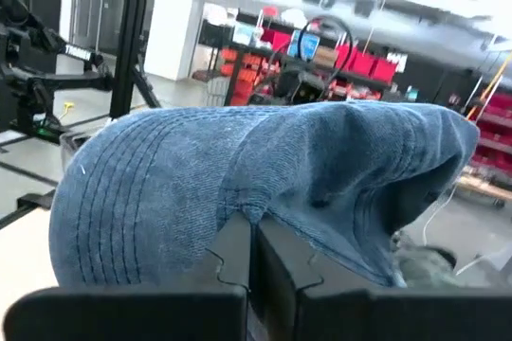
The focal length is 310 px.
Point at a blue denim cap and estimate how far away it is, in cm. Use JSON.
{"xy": [343, 166], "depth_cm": 12.5}
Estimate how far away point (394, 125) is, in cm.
12.5
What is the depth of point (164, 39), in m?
5.098
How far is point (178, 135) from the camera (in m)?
0.121
